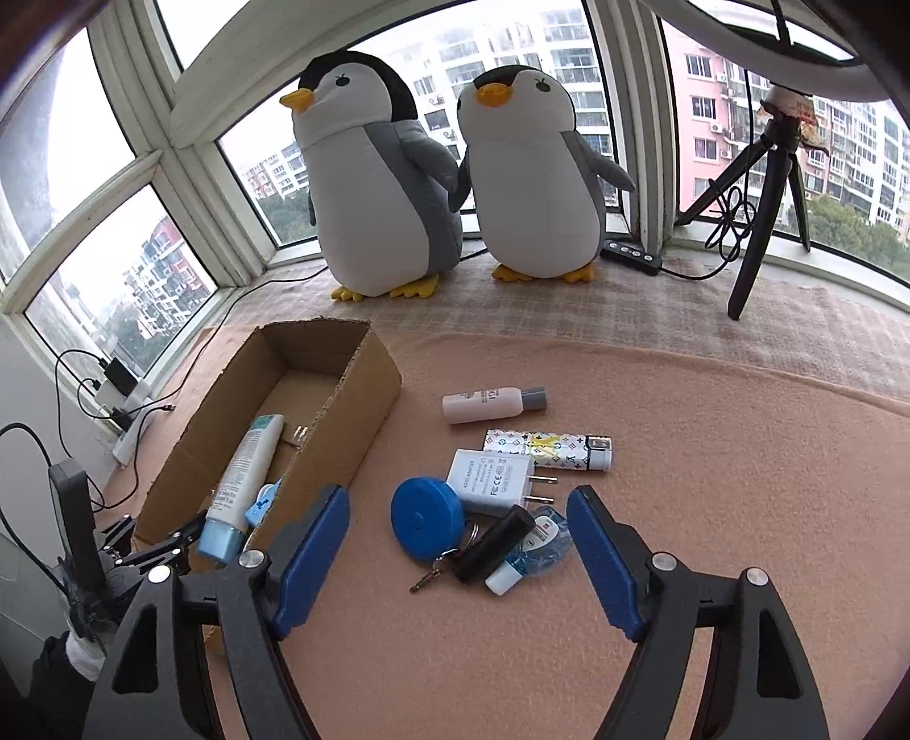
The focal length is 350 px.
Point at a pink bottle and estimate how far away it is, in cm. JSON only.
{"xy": [500, 402], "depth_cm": 23.4}
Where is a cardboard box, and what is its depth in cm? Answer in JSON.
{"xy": [327, 373], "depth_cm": 32.6}
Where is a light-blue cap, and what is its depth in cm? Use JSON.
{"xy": [219, 541], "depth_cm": 20.1}
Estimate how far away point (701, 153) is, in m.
0.24
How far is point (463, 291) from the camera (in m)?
0.36
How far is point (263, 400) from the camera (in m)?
0.33
